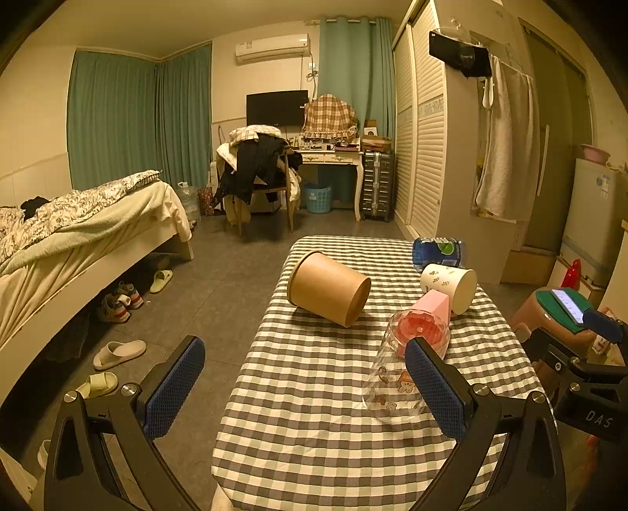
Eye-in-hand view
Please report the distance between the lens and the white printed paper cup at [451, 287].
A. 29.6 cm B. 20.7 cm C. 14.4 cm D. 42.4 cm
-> A
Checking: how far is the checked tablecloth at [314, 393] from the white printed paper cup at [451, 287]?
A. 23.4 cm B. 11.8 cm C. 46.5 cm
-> A
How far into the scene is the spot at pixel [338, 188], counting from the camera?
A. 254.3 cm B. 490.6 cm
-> A
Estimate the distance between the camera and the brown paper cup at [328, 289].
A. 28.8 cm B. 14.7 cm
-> A
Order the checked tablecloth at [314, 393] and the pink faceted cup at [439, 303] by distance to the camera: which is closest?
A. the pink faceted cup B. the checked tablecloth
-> B
